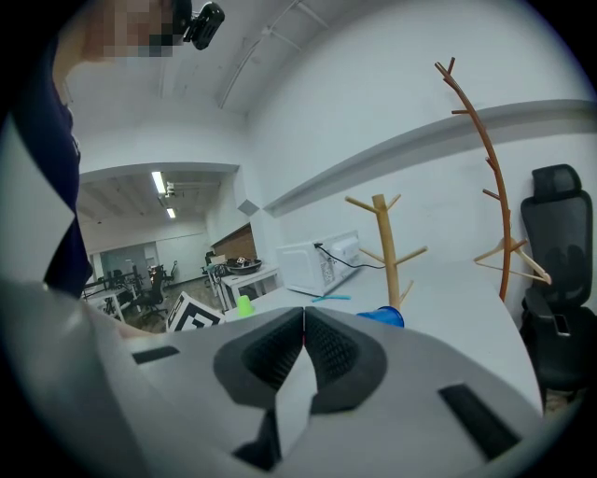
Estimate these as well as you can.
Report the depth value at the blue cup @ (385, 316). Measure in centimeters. approx. 19.8 cm
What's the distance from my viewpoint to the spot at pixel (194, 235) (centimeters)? approx. 474.7 cm
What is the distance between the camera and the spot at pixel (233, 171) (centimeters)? approx. 177.3 cm
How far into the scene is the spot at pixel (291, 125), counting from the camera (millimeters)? approx. 1157 mm
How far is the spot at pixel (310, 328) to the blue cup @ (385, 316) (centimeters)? approx. 17.7 cm
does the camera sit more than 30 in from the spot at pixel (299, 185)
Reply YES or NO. YES
